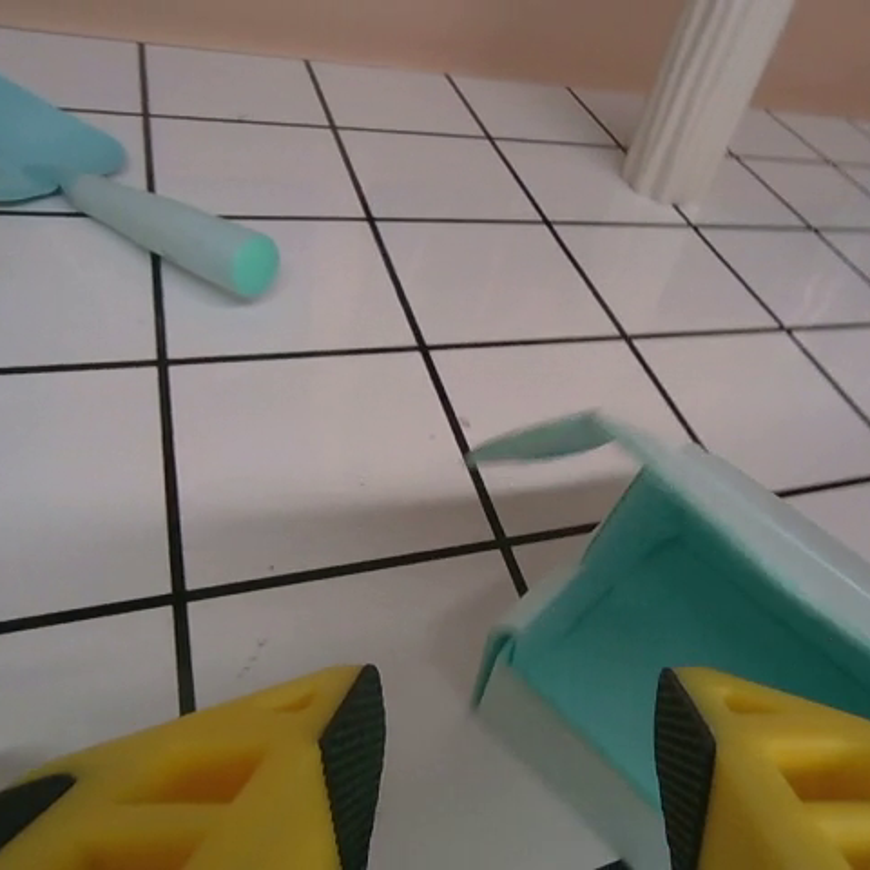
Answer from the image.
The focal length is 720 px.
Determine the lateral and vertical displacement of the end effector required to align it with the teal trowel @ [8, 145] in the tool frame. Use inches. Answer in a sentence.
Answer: The in-plane displacement from the gripper axis to the teal trowel @ [8, 145] amounts to 8.7 inches left and 1.9 inches up.
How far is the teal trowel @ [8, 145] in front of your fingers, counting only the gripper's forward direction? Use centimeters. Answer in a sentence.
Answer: Ignoring sideways offset, the teal trowel @ [8, 145] is ahead of the fingertips along the gripper's axis by 26.4 centimeters.
